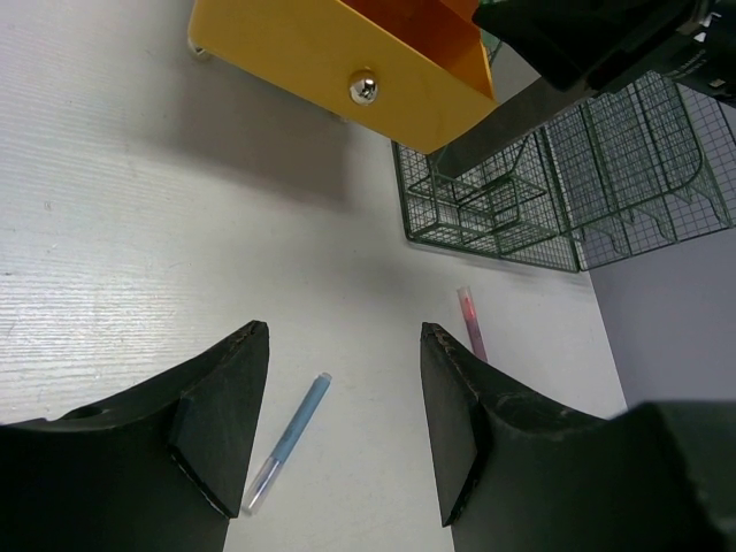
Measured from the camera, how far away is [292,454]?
13.77 inches

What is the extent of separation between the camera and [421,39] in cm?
40.8

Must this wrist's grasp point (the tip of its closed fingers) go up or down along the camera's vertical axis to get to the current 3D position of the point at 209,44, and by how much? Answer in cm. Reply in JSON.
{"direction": "up", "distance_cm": 16.7}

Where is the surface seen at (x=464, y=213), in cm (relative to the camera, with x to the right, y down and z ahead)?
(13.6, -8.7, 58.6)

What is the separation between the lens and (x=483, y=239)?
599 mm

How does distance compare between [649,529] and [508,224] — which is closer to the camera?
[649,529]

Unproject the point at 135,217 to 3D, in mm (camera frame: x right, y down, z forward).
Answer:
(-165, -46, 330)

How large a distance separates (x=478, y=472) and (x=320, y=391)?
310 millimetres

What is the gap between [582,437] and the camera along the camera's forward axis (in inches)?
1.68

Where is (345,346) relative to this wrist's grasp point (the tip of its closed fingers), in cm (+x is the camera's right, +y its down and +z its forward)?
(-0.7, 4.3, 26.2)

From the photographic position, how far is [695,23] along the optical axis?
0.224 m

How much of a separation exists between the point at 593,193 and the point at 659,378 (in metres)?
0.329

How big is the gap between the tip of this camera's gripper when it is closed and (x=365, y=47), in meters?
0.222

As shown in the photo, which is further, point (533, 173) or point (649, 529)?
point (533, 173)

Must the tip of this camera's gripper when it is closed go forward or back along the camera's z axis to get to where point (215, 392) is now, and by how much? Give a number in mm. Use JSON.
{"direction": "back", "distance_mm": 54}

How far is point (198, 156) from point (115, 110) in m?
0.068

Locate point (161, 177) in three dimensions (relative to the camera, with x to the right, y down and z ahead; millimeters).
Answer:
(-154, -80, 351)

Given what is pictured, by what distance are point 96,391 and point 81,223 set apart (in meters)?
0.114

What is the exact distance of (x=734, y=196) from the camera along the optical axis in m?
0.666

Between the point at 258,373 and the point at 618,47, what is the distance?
0.265 m

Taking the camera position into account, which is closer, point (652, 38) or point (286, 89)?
point (652, 38)

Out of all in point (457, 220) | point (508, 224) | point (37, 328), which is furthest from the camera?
point (457, 220)

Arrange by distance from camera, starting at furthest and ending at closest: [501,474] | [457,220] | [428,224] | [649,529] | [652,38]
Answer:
[457,220] → [428,224] → [652,38] → [501,474] → [649,529]

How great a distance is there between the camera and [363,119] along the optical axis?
0.354 metres

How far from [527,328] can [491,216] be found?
159 mm

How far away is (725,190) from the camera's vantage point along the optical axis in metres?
0.674

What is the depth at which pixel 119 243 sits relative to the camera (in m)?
0.317
